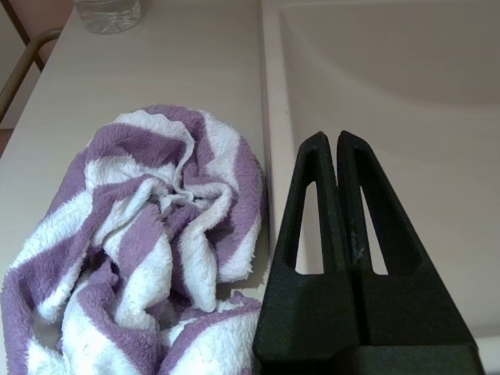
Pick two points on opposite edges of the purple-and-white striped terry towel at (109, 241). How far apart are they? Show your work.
True size ≈ 12.6 cm
Edges: (26, 241), (255, 243)
Size in the image = √((255 - 26)² + (243 - 241)²) = 229 px
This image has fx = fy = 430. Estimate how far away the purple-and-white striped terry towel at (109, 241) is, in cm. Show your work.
Distance from the camera = focal length · true size / size in the image = 430 · 12.6 / 229 = 23.7 cm
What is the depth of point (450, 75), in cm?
46.8
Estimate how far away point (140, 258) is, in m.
0.215
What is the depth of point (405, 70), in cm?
46.6
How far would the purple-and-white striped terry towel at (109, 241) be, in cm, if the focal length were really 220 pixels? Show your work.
Distance from the camera = focal length · true size / size in the image = 220 · 12.6 / 229 = 12.1 cm
